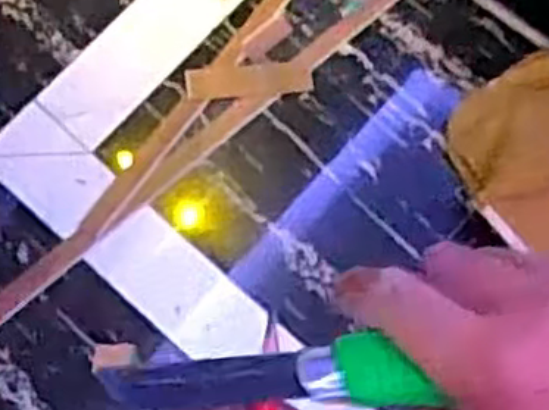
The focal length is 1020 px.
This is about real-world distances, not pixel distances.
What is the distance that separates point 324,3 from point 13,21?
43.7 centimetres

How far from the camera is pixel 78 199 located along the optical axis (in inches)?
54.91

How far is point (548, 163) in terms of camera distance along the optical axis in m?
1.413

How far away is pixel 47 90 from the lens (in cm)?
140.6

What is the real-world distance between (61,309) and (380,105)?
0.525 meters

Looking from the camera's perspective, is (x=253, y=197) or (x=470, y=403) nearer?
(x=470, y=403)

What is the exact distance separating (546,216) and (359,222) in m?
0.255

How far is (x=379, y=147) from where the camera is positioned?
1.437 metres

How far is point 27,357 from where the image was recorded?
1352 millimetres

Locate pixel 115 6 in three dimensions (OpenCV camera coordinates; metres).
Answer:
(-0.225, -0.281, 1.432)

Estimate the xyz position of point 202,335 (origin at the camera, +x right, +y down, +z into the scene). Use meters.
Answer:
(-0.097, 0.177, 1.385)

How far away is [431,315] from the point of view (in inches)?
13.52

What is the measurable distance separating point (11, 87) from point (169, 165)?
0.243 metres

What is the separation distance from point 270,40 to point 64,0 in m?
0.296

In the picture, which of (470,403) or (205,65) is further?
(205,65)

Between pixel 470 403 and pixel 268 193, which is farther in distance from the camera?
pixel 268 193

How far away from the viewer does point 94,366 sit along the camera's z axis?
4.470ft

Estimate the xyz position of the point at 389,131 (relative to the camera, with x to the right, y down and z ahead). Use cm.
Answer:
(16.1, -10.4, 143.9)

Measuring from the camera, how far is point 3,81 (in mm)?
1384

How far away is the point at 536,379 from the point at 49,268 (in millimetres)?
1125

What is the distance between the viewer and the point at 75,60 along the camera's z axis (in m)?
1.409
